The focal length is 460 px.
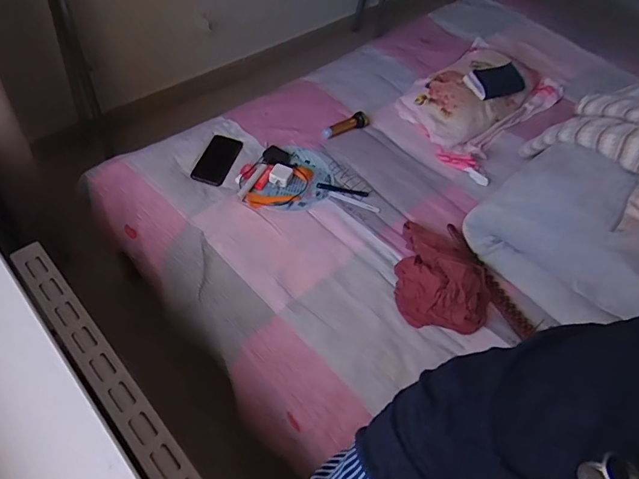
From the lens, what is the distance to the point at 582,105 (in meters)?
1.15

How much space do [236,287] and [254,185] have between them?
28.0 centimetres

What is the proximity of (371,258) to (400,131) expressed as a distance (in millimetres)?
460

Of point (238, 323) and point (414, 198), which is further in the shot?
point (414, 198)

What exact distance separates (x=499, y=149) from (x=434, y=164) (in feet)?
0.65

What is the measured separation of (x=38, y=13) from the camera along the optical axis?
1.53m

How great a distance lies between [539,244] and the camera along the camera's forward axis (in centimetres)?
96.8

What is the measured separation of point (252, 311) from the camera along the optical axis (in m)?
0.91

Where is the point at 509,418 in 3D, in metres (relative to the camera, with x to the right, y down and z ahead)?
(0.124, 0.118, 0.317)

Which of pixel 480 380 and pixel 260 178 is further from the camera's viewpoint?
pixel 260 178

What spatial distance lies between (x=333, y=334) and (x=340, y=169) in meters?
0.47

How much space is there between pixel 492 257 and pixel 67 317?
2.863ft

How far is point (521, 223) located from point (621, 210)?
0.18 m

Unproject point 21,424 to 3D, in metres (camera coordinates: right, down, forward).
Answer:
(-0.348, 0.216, 0.515)

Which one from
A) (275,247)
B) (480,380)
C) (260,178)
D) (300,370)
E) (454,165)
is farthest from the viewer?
(454,165)

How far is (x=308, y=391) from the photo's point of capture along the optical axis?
83.6 centimetres

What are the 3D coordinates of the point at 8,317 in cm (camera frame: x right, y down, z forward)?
(-41.0, 10.2, 58.0)

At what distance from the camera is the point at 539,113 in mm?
1415

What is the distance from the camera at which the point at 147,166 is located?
1.05 m

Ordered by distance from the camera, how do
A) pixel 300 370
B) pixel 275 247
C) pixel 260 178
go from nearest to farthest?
pixel 300 370, pixel 275 247, pixel 260 178

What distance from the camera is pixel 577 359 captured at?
0.959 ft

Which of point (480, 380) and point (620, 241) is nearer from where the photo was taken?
point (480, 380)

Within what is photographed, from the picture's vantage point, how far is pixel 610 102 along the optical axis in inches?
43.77
